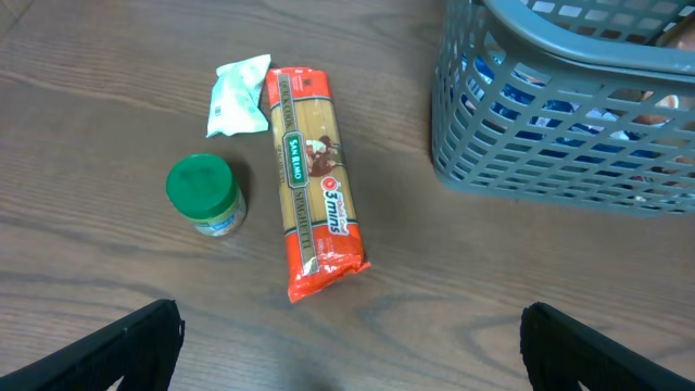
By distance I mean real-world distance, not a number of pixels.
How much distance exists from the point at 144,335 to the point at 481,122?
308 millimetres

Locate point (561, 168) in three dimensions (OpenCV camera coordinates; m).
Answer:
(0.224, -0.028, 0.370)

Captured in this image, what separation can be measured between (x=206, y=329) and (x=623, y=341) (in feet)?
1.55

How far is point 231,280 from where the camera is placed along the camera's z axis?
39.8 cm

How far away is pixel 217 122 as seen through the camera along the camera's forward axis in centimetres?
45.1

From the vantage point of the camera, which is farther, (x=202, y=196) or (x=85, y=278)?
(x=85, y=278)

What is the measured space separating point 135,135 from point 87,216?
0.392ft

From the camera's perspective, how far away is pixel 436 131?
0.45 metres

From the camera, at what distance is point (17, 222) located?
40.4cm

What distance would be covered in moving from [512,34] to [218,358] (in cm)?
38.8

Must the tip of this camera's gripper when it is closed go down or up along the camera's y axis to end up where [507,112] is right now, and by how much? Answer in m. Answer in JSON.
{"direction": "up", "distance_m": 0.105}

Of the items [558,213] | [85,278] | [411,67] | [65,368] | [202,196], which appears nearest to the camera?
[65,368]

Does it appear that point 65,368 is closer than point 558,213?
Yes

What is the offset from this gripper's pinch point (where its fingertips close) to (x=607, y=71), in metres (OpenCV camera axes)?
(0.158, -0.110, 0.117)

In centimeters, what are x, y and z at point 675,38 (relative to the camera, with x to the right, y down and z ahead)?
(40.5, -19.5, 43.4)

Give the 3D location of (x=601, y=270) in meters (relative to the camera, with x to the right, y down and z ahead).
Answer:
(0.316, 0.095, 0.439)

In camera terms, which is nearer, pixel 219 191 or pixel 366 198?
pixel 219 191

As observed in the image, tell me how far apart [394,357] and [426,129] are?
30.3 cm

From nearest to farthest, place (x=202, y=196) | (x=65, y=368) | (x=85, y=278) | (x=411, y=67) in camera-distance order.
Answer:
(x=65, y=368), (x=202, y=196), (x=85, y=278), (x=411, y=67)

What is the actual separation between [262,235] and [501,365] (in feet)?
1.01

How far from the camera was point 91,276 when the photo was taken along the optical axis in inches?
15.24

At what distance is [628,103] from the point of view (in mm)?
256

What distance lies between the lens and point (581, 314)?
16.34 inches

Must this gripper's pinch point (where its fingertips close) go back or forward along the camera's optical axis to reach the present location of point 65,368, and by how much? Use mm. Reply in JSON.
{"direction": "back", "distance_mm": 35}

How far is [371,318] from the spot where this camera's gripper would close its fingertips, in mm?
318

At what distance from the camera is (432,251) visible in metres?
0.43

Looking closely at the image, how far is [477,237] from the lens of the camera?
1.458 ft
